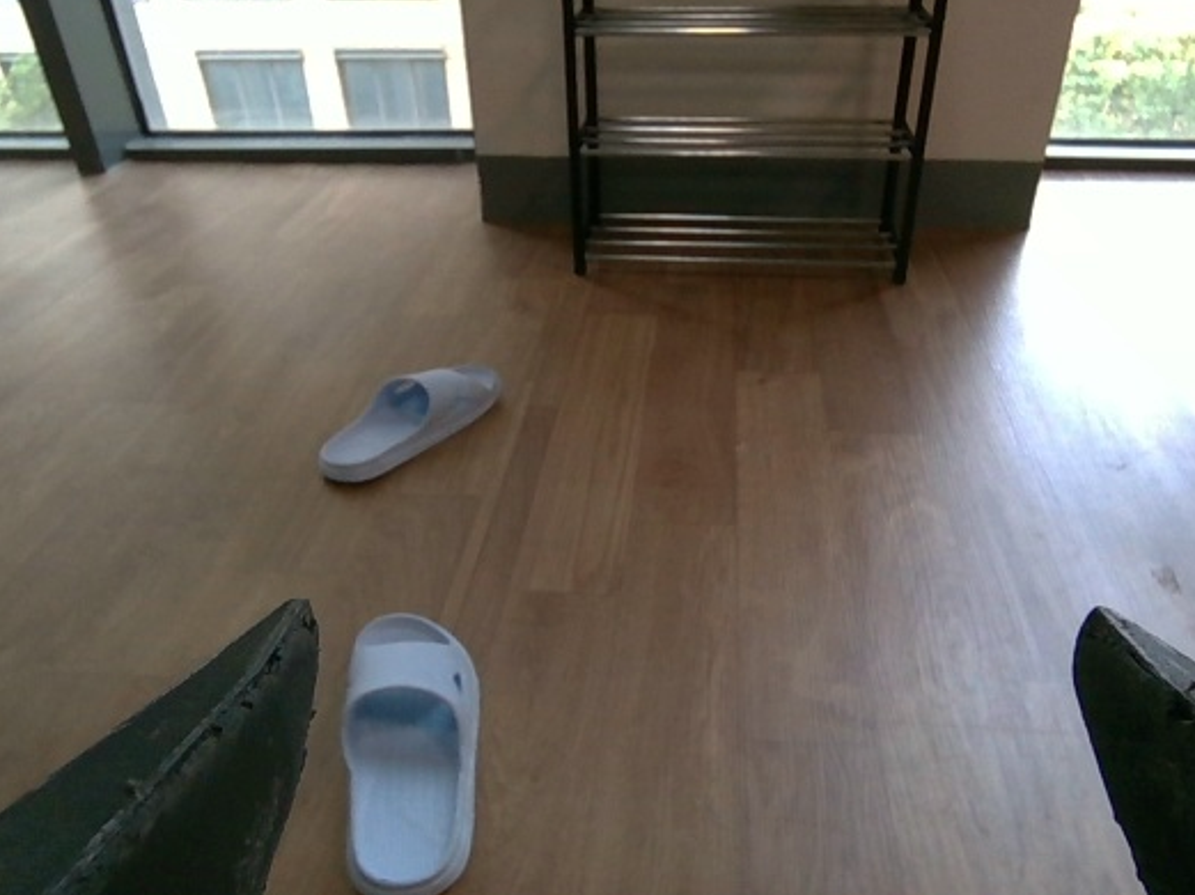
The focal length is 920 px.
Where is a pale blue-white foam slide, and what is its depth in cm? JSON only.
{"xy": [409, 724], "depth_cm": 67.4}
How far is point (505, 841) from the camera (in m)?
0.640
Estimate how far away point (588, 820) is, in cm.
65.1
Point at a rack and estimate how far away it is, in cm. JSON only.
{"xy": [875, 237], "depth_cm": 158.1}
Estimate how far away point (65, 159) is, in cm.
192.2
